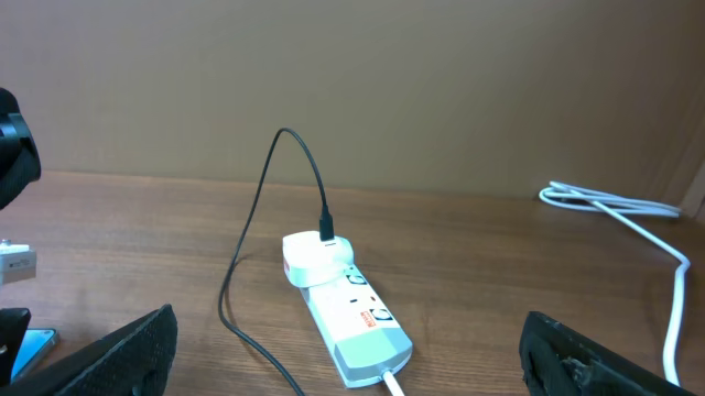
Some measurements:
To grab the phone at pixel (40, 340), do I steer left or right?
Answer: Left
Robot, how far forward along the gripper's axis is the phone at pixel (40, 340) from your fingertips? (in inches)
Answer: 5.9 inches
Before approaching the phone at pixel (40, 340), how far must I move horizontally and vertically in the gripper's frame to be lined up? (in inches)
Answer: 10.4 inches to the left, 6.5 inches down
